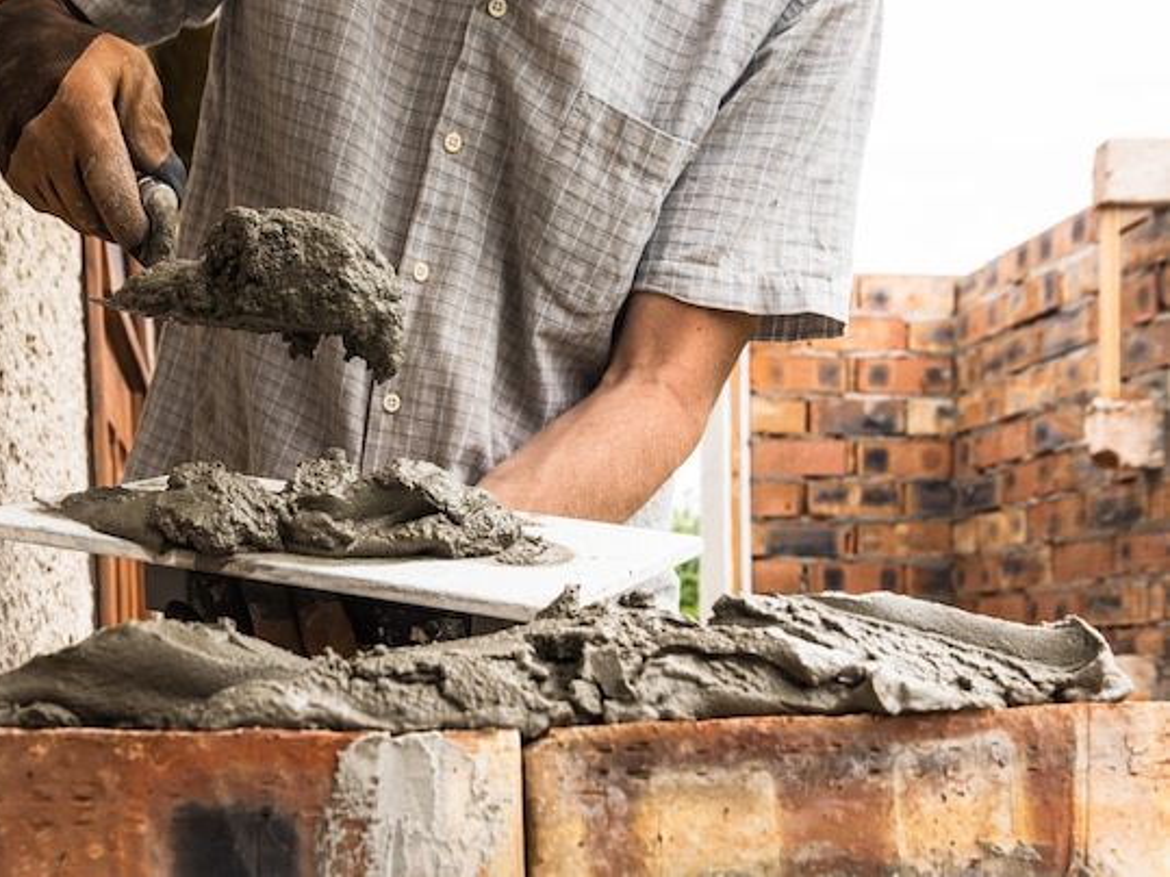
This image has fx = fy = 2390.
- camera depth of the mortar on trowel: 1.32 m
- camera range to the white plastering board: 1.25 m
- the gray cement located at (569, 671) z distance from camera: 1.09 m
